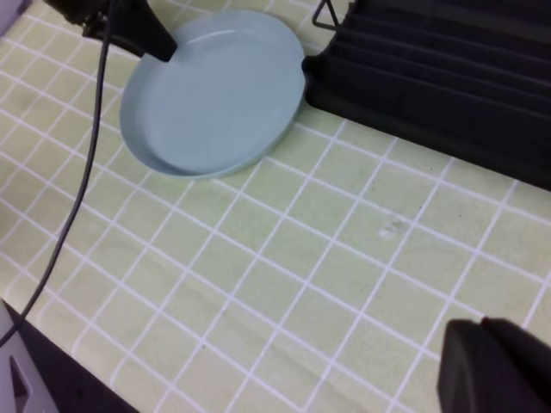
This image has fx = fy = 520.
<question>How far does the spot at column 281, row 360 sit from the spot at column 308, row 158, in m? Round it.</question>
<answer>Straight line: 0.17 m.</answer>
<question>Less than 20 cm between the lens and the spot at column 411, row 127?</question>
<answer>No</answer>
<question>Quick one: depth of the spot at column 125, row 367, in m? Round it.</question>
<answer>I'd estimate 0.43 m.</answer>
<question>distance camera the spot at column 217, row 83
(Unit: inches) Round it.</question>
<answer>20 in or so.</answer>
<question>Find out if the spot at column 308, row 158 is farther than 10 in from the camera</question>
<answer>Yes</answer>
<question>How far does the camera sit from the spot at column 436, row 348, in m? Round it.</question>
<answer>Approximately 0.36 m.</answer>
